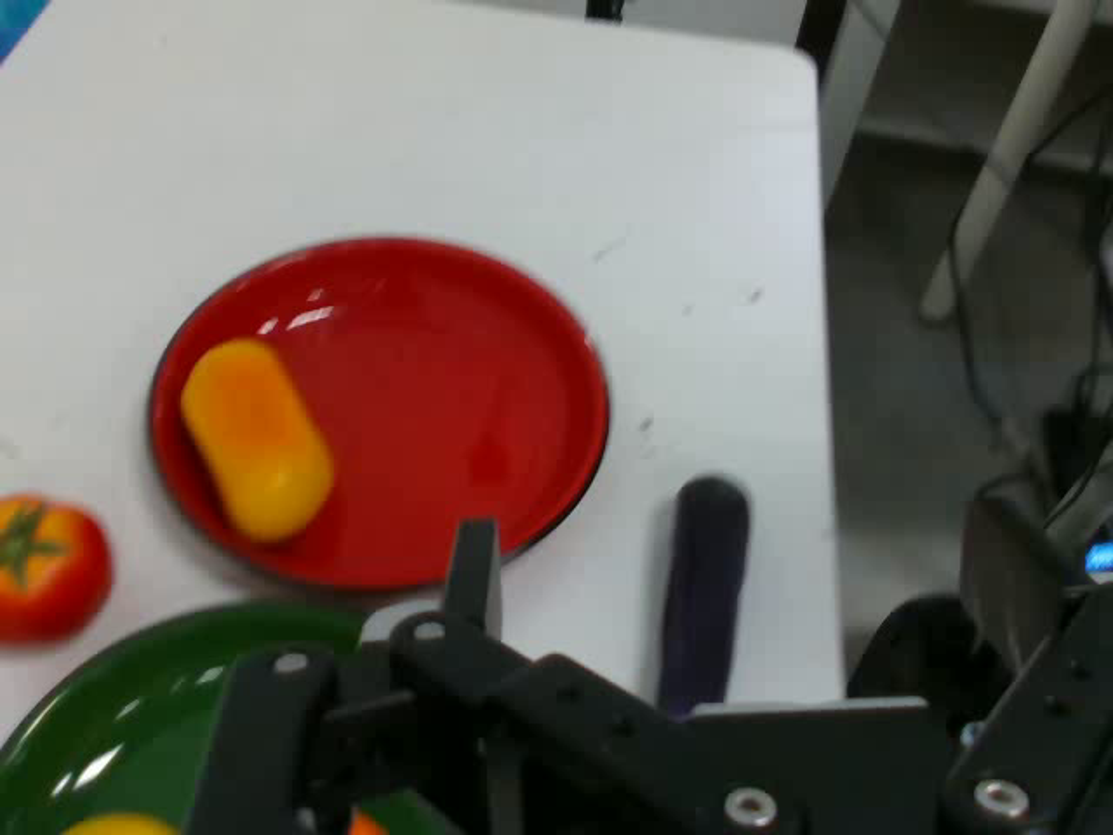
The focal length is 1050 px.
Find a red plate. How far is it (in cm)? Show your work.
Position in the image: (454, 387)
Endpoints: (152, 441), (604, 385)
Apparent size = √((604 − 152)² + (441 − 385)²) = 455 px
Real size ≈ 23.3 cm
Depth = focal length × real size / apparent size = 1050 × 23.3 / 455 = 53.8 cm
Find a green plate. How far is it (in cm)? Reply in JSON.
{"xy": [117, 740], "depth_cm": 46.0}
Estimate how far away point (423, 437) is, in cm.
57.4
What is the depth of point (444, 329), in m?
0.619
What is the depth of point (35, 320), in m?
0.607
